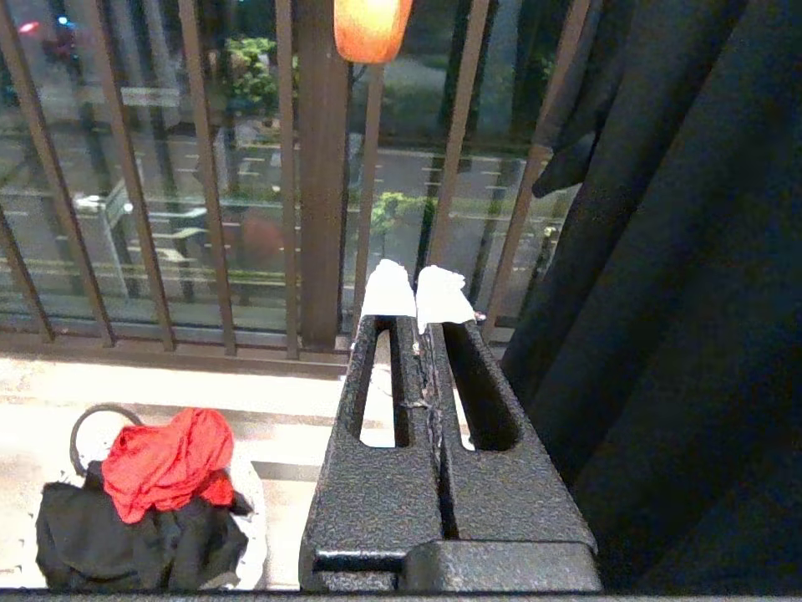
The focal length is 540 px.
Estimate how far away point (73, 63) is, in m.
0.81
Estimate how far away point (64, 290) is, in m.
1.12
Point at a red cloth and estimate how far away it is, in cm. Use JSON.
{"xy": [161, 469], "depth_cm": 86.7}
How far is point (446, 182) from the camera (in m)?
0.89
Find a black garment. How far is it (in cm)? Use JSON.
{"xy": [169, 553], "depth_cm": 81.5}
